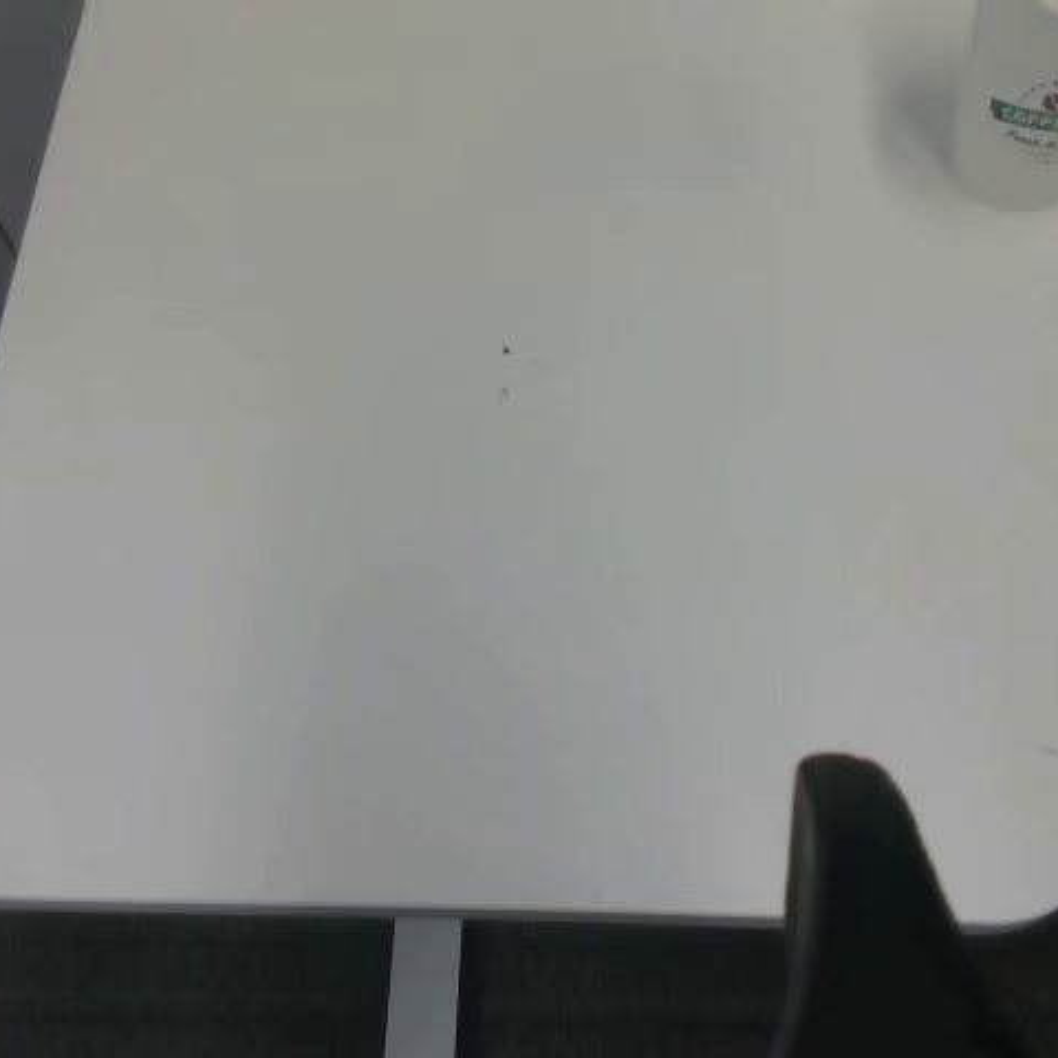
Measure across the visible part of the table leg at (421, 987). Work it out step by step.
Actual size ≈ 5.8 cm
Opposite edges: (391, 986), (457, 990)
Size in the image = √((457 - 391)² + (990 - 986)²) = 66 px
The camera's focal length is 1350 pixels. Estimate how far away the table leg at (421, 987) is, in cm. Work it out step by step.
Distance from the camera = focal length · actual size / size in the image = 1350 · 5.8 / 66 = 118.6 cm
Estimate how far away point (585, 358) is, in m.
0.569
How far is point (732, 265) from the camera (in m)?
0.589
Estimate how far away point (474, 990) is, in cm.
121.6
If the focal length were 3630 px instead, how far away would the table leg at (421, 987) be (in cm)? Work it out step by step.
Distance from the camera = focal length · actual size / size in the image = 3630 · 5.8 / 66 = 319.0 cm
